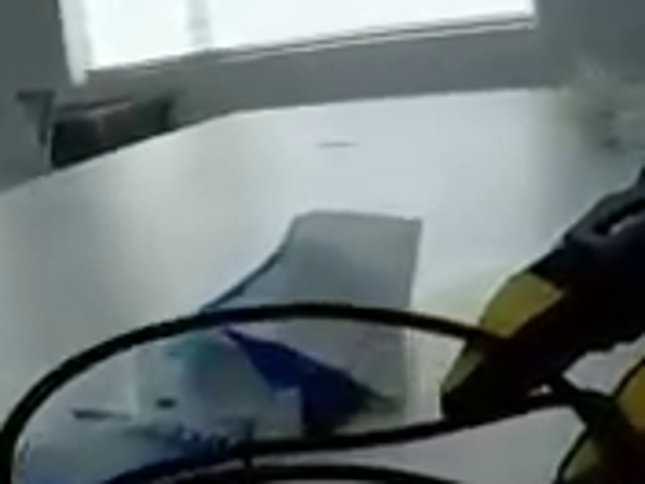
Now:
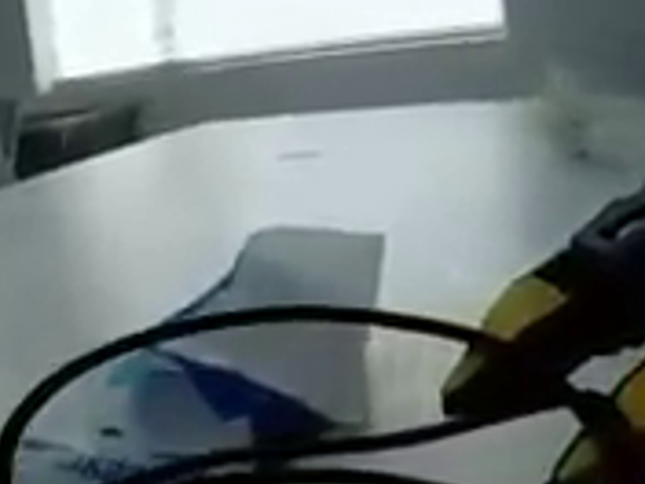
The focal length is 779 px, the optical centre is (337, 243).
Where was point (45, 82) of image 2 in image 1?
[80, 73]
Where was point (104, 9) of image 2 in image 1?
[137, 0]
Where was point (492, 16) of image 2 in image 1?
[522, 5]
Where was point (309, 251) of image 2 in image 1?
[350, 234]
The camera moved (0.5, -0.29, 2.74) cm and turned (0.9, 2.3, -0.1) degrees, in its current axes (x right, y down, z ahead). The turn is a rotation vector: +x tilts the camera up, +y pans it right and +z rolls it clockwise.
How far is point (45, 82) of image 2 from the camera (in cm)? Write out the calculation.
In image 1: (80, 73)
Lens distortion: too large to triangulate
Depth ≈ 290.9 cm
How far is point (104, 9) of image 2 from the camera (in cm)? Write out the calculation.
In image 1: (137, 0)
Lens distortion: too large to triangulate
Depth ≈ 276.0 cm
